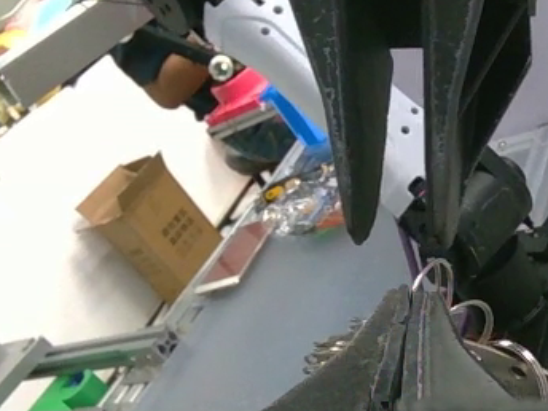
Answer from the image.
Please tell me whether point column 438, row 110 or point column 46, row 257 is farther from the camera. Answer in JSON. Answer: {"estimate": "point column 46, row 257"}
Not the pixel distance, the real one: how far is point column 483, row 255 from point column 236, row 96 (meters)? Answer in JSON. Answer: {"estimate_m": 1.12}
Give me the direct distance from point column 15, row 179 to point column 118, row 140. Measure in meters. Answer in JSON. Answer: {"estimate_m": 0.46}
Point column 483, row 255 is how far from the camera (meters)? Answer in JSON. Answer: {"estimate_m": 0.45}
